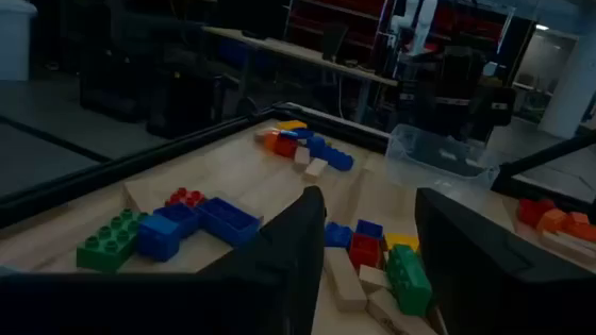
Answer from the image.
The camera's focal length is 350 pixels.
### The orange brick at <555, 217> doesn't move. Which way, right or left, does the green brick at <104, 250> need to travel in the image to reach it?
Right

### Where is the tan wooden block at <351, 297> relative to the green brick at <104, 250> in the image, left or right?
Right

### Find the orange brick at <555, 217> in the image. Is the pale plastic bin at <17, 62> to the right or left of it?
Left

